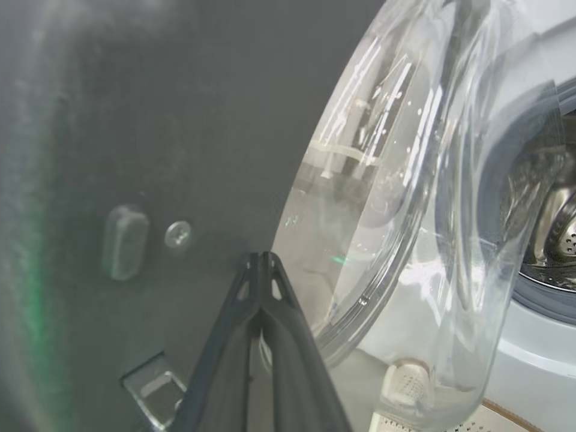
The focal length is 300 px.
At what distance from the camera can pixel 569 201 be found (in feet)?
2.00

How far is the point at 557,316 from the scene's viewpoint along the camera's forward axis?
42.2 cm

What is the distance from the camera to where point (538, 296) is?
16.69 inches

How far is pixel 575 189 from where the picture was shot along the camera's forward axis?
1.958 ft

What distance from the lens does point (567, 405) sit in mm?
435
